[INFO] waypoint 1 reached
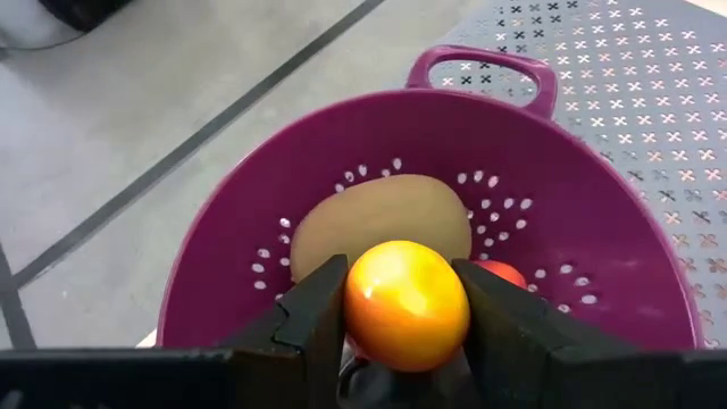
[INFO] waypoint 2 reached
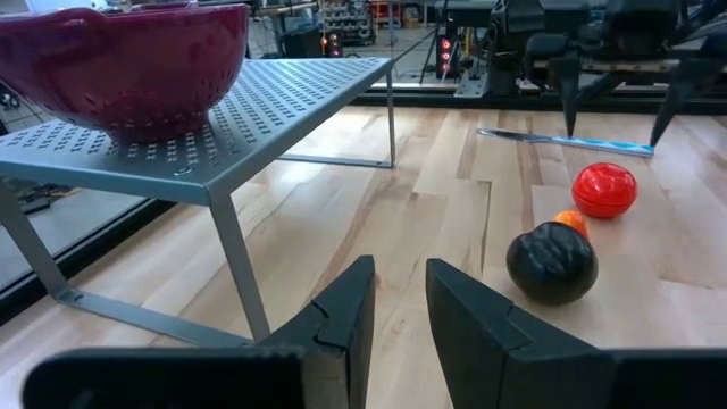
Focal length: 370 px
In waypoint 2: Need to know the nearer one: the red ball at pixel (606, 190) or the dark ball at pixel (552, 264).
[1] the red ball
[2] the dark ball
2
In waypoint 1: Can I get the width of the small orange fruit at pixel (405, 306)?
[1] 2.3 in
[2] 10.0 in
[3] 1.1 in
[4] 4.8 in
3
